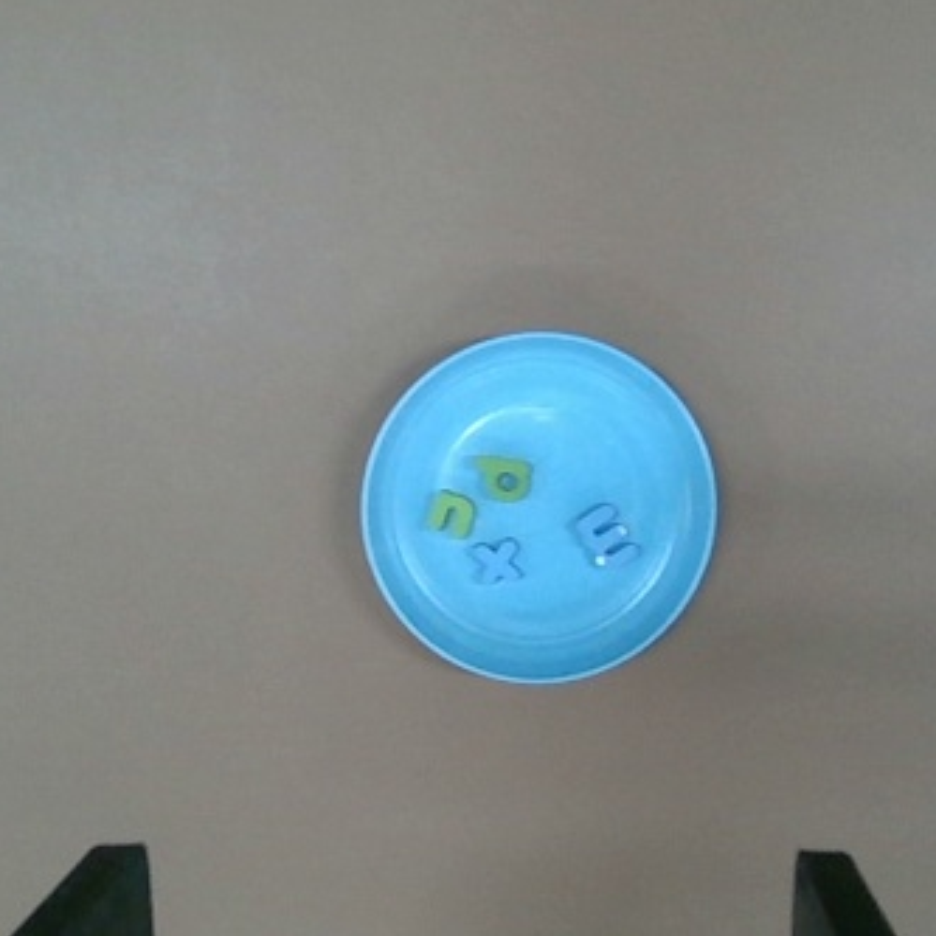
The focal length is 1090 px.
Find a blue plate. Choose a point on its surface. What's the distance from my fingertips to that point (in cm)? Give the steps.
Where the fingertips would meet: pixel (471, 913), depth ≈ 16.4 cm
Blue plate: pixel (541, 496), depth ≈ 63.2 cm
Ahead = object depth − fingertip depth = 63.2 − 16.4 = 46.8 cm
Right of the fingertips ≈ 1.1 cm
Down from the fingertips ≈ -6.5 cm
Total distance = √(ahead² + right² + down²) = √(46.8² + 1.1² + (-6.5)²) = 47.3 cm
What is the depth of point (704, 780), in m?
0.671
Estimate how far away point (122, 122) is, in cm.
59.0
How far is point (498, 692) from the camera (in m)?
0.653
